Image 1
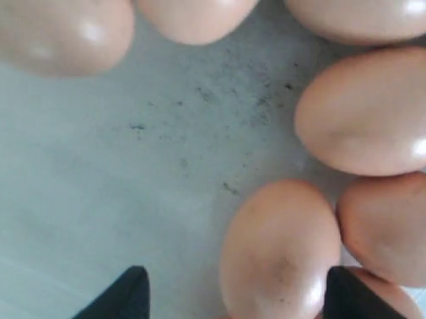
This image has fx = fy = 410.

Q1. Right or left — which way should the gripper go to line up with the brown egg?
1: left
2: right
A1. 2

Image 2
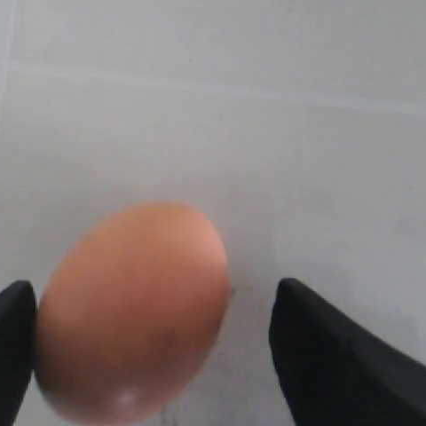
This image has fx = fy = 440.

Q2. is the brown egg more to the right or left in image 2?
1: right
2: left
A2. 2

